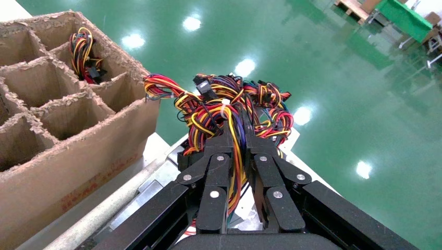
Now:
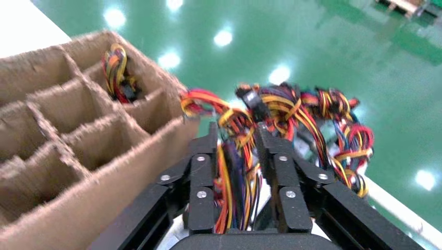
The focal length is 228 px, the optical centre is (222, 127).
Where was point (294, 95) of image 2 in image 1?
[238, 85]
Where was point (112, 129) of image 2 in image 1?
[78, 104]
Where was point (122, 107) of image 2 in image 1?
[88, 85]
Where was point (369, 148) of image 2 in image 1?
[290, 129]
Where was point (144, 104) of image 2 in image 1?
[109, 84]
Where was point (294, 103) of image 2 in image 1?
[238, 92]
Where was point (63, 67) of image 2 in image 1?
[26, 43]
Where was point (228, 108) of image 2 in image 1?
[183, 92]
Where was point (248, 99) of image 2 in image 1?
[201, 86]
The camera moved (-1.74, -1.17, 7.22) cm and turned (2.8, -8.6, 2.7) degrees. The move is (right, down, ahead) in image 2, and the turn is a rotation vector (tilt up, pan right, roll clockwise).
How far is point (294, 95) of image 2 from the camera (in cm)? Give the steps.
In image 1: (238, 85)
Lens distortion: small
With the camera's turn undone = (238, 85) rotated by (-2.8, 8.6, -2.7) degrees = (271, 94)
Disparity in x = 271 - 294 = -23 px
Pixels from centre = 271 - 222 = 49 px
Depth = (focal length * move right - pixels from centre * move ahead) / disparity = (228 * (-1.74) - 49 * 7.22) / (-23) = (-396.72 - 353.78) / (-23) = -750.5 / (-23) = 32.6 cm
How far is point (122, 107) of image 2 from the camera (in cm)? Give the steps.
In image 1: (88, 85)
Lens distortion: small
With the camera's turn undone = (88, 85) rotated by (-2.8, 8.6, -2.7) degrees = (130, 104)
Disparity in x = 130 - 122 = 8 px, too small to triangulate
Estimated depth: about 37.1 cm
